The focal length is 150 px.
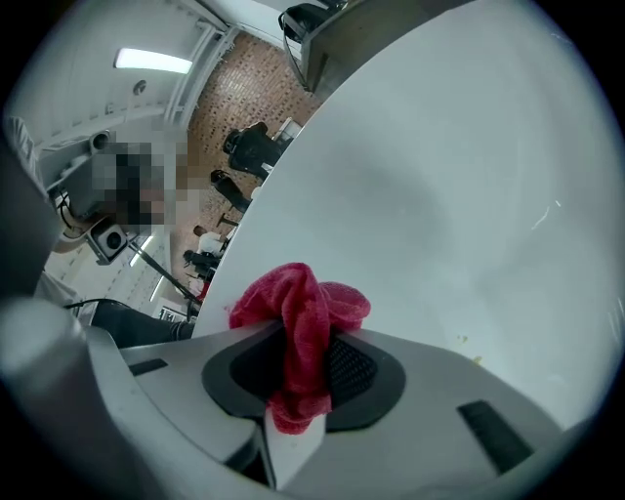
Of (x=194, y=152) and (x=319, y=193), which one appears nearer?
(x=319, y=193)

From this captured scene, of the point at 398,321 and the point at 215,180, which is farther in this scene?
the point at 215,180

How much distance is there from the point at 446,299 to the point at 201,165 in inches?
128.88

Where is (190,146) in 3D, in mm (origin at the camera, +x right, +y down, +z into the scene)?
(-2059, -1735, 1751)

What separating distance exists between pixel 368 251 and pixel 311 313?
16.8 cm

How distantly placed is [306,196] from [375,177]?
11.6 cm

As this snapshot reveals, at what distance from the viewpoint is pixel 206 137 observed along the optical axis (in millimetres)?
1700

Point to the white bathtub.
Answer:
[459, 196]

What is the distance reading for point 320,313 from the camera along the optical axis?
87 mm

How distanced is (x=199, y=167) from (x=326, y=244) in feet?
10.136

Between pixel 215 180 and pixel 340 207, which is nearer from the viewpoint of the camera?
pixel 340 207

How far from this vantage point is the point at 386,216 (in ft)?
0.729

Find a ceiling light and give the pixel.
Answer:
(151,62)

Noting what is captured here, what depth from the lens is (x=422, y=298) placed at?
0.232 metres

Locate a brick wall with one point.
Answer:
(245, 89)

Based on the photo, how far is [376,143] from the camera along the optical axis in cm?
19.4

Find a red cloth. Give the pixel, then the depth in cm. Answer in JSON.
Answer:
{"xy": [305, 323], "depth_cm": 8.5}

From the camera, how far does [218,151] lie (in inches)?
75.01

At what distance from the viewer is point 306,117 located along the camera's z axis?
1.662m

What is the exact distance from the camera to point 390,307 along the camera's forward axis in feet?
0.757

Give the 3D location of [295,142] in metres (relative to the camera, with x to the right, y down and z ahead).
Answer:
(-0.029, -0.175, 0.207)
